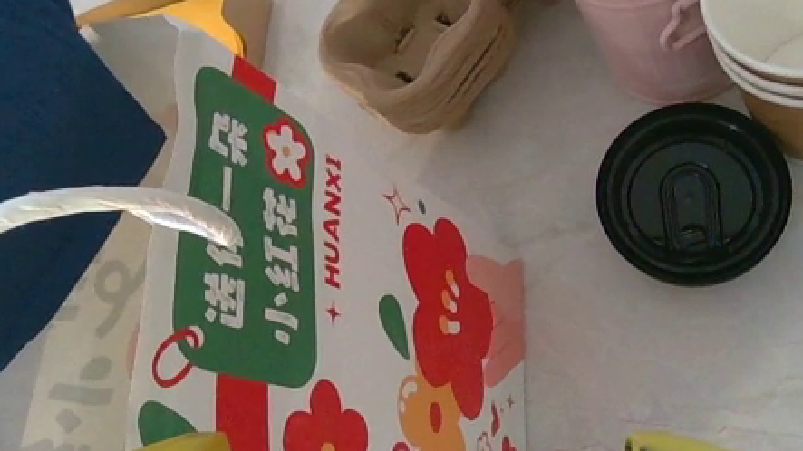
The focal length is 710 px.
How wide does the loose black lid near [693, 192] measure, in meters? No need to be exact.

0.09m.

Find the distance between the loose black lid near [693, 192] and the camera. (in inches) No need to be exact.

14in.

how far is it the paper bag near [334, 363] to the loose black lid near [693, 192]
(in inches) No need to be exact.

9in.

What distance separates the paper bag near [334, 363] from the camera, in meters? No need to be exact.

0.23m.

